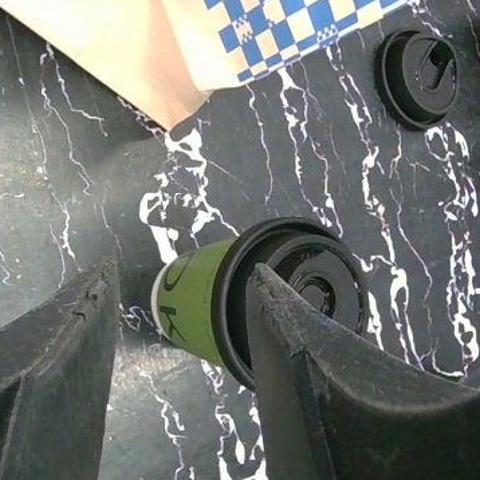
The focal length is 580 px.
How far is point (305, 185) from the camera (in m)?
0.433
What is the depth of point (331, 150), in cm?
45.0
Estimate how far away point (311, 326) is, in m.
0.100
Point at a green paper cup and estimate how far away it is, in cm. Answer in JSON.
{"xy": [201, 296], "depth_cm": 29.0}
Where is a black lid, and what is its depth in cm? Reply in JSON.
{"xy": [414, 66], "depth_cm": 47.8}
